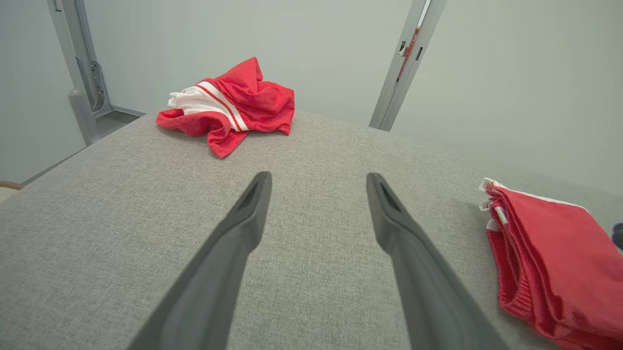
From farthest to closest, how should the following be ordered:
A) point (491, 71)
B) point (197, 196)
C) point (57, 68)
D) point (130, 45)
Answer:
point (130, 45) > point (491, 71) > point (57, 68) > point (197, 196)

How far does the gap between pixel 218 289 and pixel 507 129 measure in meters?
0.924

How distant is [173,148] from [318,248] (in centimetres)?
21.4

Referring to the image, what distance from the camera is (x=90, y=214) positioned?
20.0 centimetres

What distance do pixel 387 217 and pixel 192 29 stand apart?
84.7 cm

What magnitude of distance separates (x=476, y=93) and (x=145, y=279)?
84.2 cm

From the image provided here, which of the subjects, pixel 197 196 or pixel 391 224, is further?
pixel 197 196

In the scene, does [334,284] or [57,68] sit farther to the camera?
[57,68]

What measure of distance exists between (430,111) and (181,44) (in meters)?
0.796

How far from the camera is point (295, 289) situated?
0.591 ft

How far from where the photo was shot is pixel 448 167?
36.9 cm

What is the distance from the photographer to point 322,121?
1.420ft

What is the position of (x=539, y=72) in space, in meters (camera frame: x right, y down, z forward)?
(0.627, -0.259, 0.624)

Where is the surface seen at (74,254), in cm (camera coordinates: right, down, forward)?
(-18.0, 6.7, 17.1)

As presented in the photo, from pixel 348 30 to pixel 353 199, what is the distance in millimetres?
560

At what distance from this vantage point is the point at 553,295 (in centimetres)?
16.2

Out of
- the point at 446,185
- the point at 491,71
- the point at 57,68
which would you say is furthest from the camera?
the point at 491,71

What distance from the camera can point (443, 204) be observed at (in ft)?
0.942

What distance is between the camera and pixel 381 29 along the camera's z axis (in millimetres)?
631

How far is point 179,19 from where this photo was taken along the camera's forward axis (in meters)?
0.687

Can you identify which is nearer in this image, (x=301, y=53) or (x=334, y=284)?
(x=334, y=284)

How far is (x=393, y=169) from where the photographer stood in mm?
329

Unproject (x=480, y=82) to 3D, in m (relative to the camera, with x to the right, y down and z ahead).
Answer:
(0.481, -0.239, 0.662)
